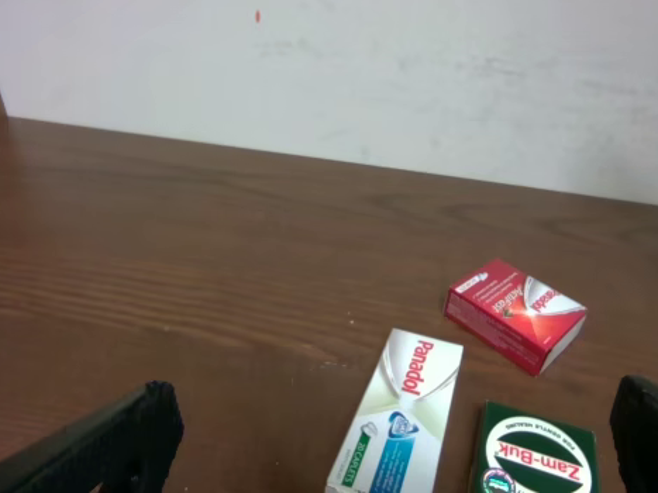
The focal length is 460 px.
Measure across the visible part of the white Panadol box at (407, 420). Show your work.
Physical size ~ 4.9 cm
Opposite edges: (358, 410), (443, 428)
Size in pixels = sqrt((443 - 358)**2 + (428 - 410)**2) = 87 px
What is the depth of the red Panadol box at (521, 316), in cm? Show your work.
Physical size ~ 8.8 cm
Opposite edges: (467, 278), (565, 346)
Size in pixels = sqrt((565 - 467)**2 + (346 - 278)**2) = 119 px
Distance = focal length * physical size / size in pixels = 460 * 8.8 / 119 = 34.0 cm
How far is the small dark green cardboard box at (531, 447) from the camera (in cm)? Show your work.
Physical size ~ 6.8 cm
Opposite edges: (476, 447), (595, 447)
Size in pixels = 595 - 476 = 119 px
Distance = focal length * physical size / size in pixels = 460 * 6.8 / 119 = 26.3 cm
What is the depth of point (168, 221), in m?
0.448
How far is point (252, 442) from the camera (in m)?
0.262
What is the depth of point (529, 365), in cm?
32.6
